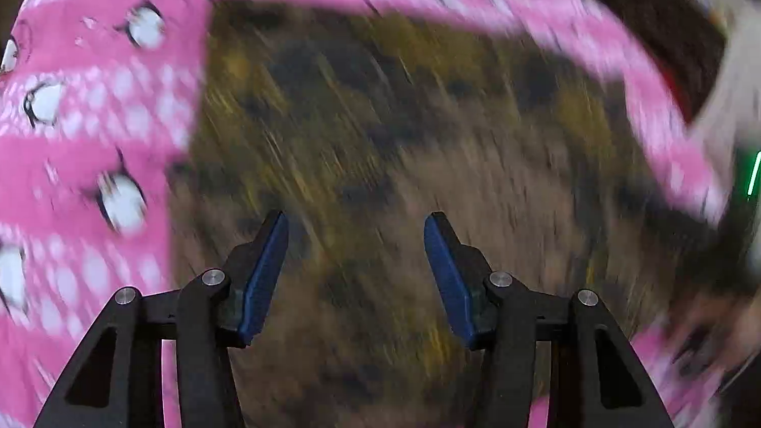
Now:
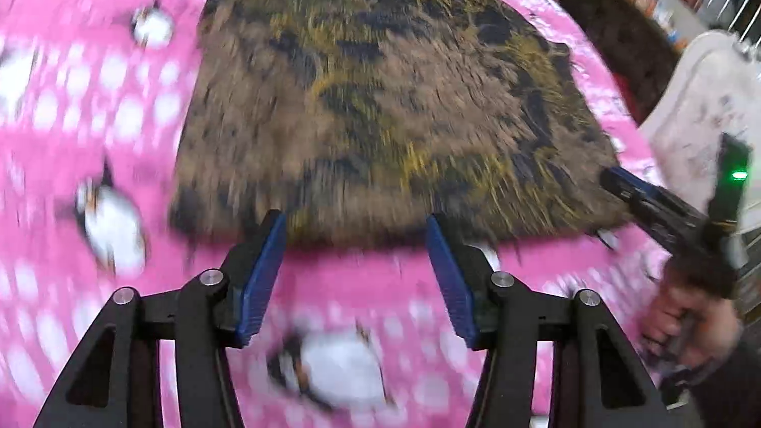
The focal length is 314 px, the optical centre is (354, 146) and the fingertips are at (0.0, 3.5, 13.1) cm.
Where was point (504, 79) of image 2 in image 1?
[552, 169]
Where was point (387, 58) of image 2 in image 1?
[402, 196]
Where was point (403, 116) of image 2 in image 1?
[422, 284]
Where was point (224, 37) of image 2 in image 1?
[192, 227]
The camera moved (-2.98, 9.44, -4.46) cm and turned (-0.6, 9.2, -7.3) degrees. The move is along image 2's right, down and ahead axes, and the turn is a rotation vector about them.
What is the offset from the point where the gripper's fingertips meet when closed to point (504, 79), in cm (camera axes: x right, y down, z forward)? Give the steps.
Same point in image 1: (552, 169)
Lens distortion: too large to triangulate
Depth: about 27.1 cm
Right of the camera: about 14.3 cm
Down from the camera: about -6.3 cm
From the fingertips = (right, down, depth) - fingertips = (14.3, -6.3, 27.1) - (0.0, 3.5, 13.1) = (14.3, -9.8, 14.0) cm
If I closed now, would that point be between the fingertips? no
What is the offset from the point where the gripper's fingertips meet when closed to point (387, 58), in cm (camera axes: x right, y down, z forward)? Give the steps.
Same point in image 1: (402, 196)
Lens distortion: small
With the camera's turn undone = (402, 196) rotated by (0.6, -9.2, 7.3) degrees = (345, 195)
Parallax in y = 195 - 58 = 137 px
Pixels from centre = 195 - 146 = 49 px
Depth = (focal length * move down - pixels from centre * move ahead) / parallax = (314 * 9.44 - 49 * (-4.46)) / 137 = (2964.16 - (-218.54)) / 137 = 3182.7 / 137 = 23.2 cm
Right of the camera: about 2.5 cm
Down from the camera: about -6.7 cm
From the fingertips = (right, down, depth) - fingertips = (2.5, -6.7, 23.2) - (0.0, 3.5, 13.1) = (2.5, -10.2, 10.1) cm
If I closed now, would that point be between the fingertips? no
